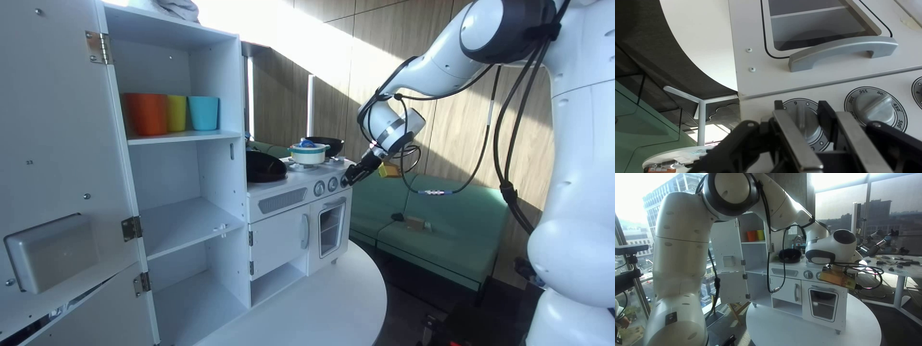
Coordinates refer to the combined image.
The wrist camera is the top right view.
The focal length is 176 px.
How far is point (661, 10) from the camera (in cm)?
120.4
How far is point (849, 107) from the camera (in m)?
0.18
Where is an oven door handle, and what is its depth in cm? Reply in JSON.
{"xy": [842, 52], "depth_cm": 19.4}
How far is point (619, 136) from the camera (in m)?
1.68
